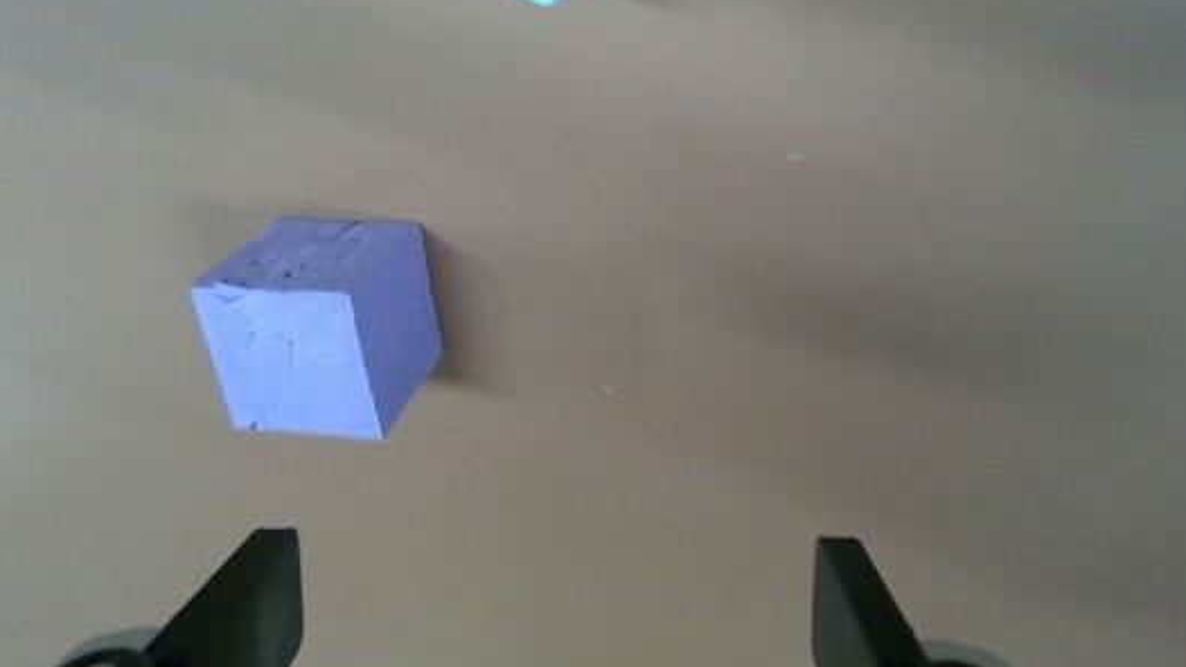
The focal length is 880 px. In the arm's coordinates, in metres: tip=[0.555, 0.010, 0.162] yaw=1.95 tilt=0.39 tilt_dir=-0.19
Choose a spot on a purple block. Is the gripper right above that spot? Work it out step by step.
Purple block: pixel (319, 318)
Going straight down, the gripper lands at: (683, 239)
Offset right in the image ≈ -0.115 m
Offset up in the image ≈ -0.014 m
Image right, in the arm's axes = (cos(yaw), sin(yaw)) = (cos(1.95), sin(1.95)) = (-0.370, 0.929)
Image up, in the arm's axes = (-sin(yaw), cos(yaw)) = (-0.929, -0.370)
Move = offset right * image right + offset up * image up = -0.115 * (-0.370, 0.929) + (-0.014) * (-0.929, -0.370) = (0.056, -0.102) m
Target = tip + move = (0.555, 0.010) + (0.056, -0.102) = (0.611, -0.092) m
Distance to move = sqrt(0.056^2 + (-0.102)^2) = 0.116 m
Lined up (within 0.02 m)? 0.116 >= 0.02, so no
